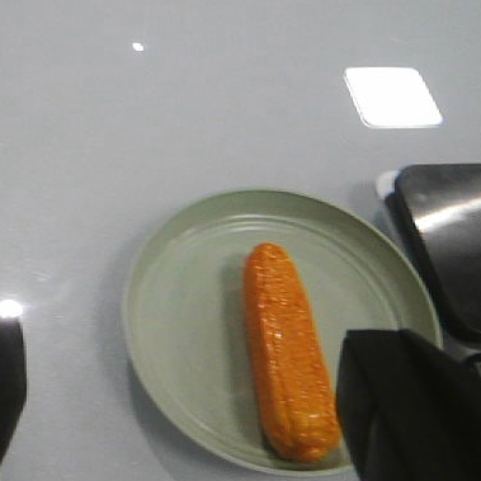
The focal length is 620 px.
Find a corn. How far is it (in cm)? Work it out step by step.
Pixel: (291, 376)
Edge pixels: (266, 242), (307, 462)
Apparent span = √((307 − 266)² + (462 − 242)²) = 224 px
Actual span ≈ 13.1 cm
Depth = focal length × actual span / apparent span = 620 × 13.1 / 224 = 36.3 cm
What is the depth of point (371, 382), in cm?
9.3
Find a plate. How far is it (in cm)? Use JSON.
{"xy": [183, 315], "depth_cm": 38.9}
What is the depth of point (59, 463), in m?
0.337
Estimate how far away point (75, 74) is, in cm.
53.1
